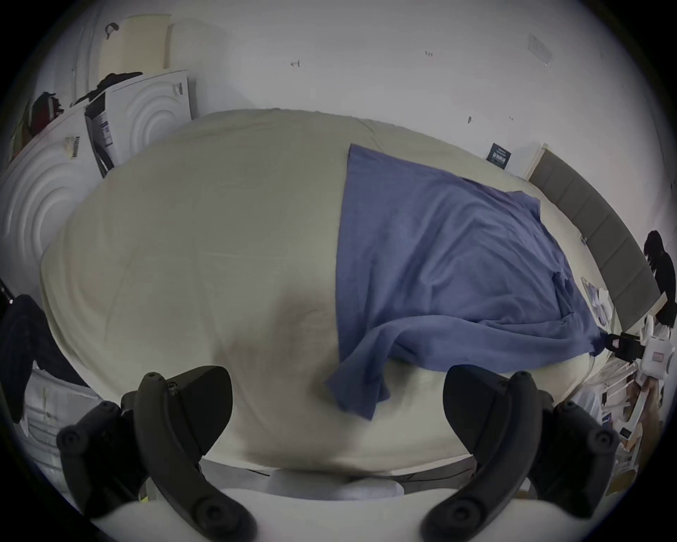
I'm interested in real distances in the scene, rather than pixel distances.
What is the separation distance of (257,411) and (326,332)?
3.45 inches

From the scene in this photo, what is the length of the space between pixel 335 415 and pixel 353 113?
116.9 cm

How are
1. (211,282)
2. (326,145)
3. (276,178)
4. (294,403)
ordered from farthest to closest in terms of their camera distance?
1. (326,145)
2. (276,178)
3. (211,282)
4. (294,403)

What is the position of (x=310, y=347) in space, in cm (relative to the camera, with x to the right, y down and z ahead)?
(-2.4, 6.2, 15.7)

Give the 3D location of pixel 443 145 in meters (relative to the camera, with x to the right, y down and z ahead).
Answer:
(0.410, -0.493, 0.611)

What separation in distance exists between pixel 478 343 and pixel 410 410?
0.08 m

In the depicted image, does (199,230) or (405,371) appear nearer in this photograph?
(405,371)

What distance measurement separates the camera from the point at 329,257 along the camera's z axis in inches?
8.45

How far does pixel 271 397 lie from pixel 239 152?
480 mm

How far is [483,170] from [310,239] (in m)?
0.68

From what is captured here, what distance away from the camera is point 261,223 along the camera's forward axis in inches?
9.32

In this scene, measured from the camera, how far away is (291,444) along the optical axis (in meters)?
0.11

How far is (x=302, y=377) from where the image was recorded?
0.14m

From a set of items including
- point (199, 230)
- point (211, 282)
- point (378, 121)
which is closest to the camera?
point (211, 282)

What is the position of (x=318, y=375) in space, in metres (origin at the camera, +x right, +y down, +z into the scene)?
(-0.016, 0.081, 0.144)

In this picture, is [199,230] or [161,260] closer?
[161,260]

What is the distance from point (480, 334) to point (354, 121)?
2.660 feet

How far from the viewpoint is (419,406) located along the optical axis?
0.13m

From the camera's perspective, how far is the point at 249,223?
235 mm

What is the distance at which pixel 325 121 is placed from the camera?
0.60 meters

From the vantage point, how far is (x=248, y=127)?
0.51m

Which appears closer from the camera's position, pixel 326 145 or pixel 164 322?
pixel 164 322

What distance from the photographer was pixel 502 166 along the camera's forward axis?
0.68m
